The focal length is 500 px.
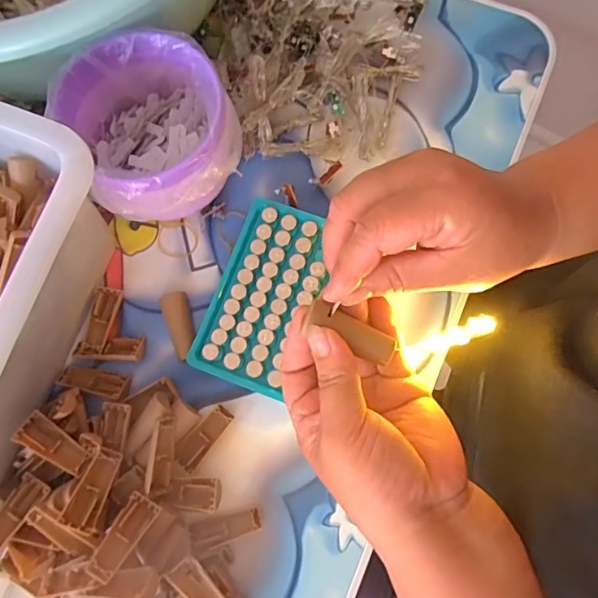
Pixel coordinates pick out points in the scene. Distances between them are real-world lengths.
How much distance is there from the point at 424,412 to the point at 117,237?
0.263 meters

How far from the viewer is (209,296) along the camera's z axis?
37.4 centimetres

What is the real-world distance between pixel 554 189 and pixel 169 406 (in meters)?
0.267

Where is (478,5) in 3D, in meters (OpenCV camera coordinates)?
(0.150, -0.246, 0.415)

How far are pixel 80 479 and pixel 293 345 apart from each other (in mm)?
165

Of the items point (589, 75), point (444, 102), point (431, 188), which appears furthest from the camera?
point (589, 75)

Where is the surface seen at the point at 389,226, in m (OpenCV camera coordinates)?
(0.041, -0.033, 0.222)

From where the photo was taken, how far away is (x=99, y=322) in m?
0.361

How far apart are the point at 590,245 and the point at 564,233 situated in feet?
0.074

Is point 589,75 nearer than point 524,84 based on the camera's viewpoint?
No

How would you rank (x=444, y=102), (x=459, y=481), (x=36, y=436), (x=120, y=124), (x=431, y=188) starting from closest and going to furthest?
(x=431, y=188) → (x=459, y=481) → (x=36, y=436) → (x=120, y=124) → (x=444, y=102)

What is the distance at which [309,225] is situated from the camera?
35.8 centimetres

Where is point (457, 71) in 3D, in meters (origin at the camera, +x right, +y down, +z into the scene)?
(0.127, -0.184, 0.400)

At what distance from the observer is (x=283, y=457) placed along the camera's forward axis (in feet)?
1.140

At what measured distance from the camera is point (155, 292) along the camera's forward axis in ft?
1.231

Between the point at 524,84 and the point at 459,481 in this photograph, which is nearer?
the point at 459,481

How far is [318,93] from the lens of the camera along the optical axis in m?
0.382

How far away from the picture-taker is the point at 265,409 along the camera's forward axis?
1.155ft

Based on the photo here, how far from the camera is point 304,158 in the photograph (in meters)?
0.386

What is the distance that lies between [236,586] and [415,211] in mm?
272

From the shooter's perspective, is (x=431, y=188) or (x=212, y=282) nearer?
(x=431, y=188)

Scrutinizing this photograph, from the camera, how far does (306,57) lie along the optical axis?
15.17 inches

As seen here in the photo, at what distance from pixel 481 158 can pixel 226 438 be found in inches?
11.38
